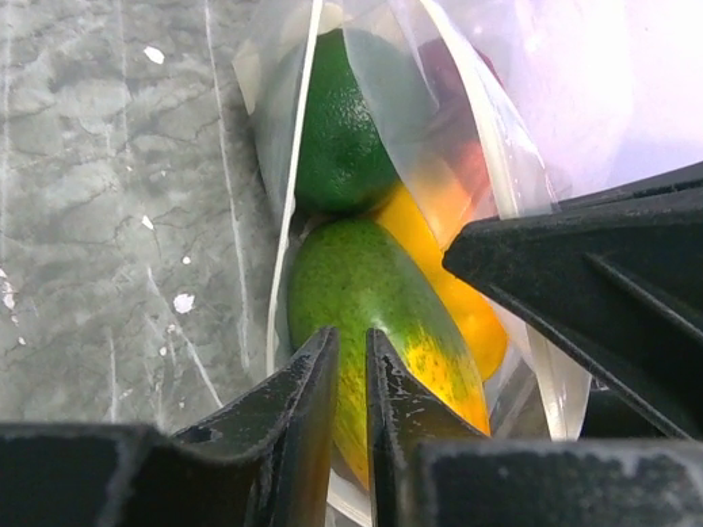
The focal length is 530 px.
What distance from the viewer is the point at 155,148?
0.617 feet

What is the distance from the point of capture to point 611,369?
0.133 metres

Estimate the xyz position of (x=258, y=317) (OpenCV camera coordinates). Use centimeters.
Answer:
(-3.5, 2.1, 20.2)

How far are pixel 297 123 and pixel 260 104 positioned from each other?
31 mm

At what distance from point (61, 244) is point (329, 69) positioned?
10.7cm

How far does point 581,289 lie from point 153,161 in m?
0.144

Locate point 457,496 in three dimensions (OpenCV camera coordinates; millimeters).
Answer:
(7, 15, 34)

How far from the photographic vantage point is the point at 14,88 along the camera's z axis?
156 mm

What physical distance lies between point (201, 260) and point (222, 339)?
29 mm

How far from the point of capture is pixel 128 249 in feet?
0.554

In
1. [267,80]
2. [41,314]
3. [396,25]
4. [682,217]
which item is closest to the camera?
[682,217]

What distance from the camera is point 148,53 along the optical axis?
19.9cm

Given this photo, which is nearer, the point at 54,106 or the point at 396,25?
the point at 54,106

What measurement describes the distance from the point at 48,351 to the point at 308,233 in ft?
0.363

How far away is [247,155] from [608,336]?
0.155 m

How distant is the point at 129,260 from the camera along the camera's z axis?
0.168 metres

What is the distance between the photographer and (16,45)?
6.33 inches

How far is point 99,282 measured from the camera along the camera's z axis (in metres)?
0.159

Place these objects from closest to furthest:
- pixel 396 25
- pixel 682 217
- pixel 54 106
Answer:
pixel 682 217 < pixel 54 106 < pixel 396 25

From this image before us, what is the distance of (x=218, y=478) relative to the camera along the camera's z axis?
0.049 m

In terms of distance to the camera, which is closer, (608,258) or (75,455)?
(75,455)

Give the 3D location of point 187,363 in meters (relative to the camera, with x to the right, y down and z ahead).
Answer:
(-0.053, 0.033, 0.173)

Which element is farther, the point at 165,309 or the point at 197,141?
the point at 197,141
